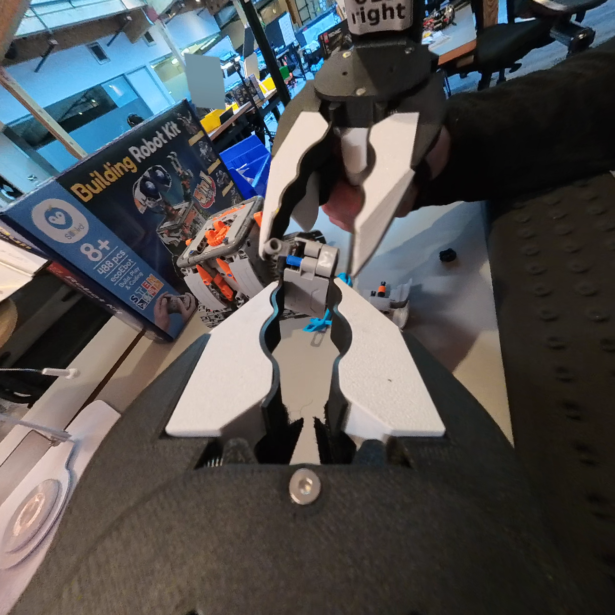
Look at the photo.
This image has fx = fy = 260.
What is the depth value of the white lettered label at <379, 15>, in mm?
154 mm
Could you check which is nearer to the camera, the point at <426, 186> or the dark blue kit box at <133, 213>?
The point at <426, 186>
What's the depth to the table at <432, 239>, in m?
0.298 m
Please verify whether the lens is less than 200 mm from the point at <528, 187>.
No
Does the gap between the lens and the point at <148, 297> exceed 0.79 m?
No
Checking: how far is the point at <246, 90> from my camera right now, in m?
2.525 m
